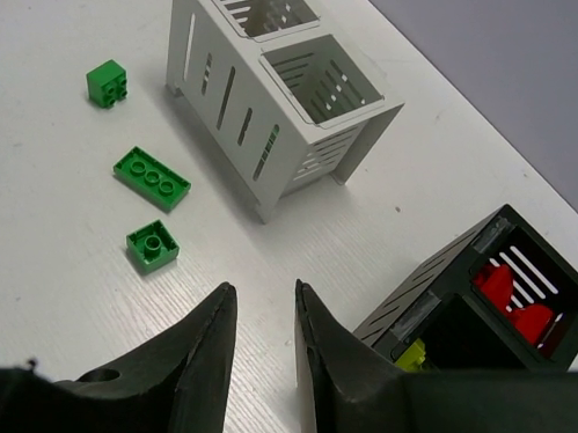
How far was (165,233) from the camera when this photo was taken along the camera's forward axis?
0.39 metres

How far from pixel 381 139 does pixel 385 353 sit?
0.32 metres

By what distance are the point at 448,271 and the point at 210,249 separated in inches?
8.16

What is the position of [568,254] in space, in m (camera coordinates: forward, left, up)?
(0.540, -0.334, -0.045)

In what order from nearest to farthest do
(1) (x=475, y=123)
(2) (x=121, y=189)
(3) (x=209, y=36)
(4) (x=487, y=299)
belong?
(4) (x=487, y=299), (3) (x=209, y=36), (2) (x=121, y=189), (1) (x=475, y=123)

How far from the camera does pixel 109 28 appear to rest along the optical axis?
0.50 meters

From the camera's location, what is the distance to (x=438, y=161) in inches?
21.50

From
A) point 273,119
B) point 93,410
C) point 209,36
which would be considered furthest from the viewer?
point 209,36

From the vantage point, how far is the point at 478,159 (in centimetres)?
56.9

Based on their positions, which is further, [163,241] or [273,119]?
[163,241]

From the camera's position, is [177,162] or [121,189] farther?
[177,162]

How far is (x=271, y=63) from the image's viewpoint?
377 mm

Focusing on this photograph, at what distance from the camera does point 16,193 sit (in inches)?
15.11

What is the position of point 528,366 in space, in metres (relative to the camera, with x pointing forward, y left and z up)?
(0.296, -0.160, -0.100)

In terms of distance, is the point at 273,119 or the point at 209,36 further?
the point at 209,36

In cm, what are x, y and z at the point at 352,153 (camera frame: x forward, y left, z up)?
(45.0, -6.2, 6.1)

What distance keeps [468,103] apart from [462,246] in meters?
0.34

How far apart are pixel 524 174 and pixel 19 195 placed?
56.6cm

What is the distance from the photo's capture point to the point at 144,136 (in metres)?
0.45

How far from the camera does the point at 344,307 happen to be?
42.2cm

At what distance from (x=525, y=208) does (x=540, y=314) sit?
0.761 feet

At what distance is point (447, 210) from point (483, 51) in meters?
0.21

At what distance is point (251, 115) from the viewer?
0.38 meters
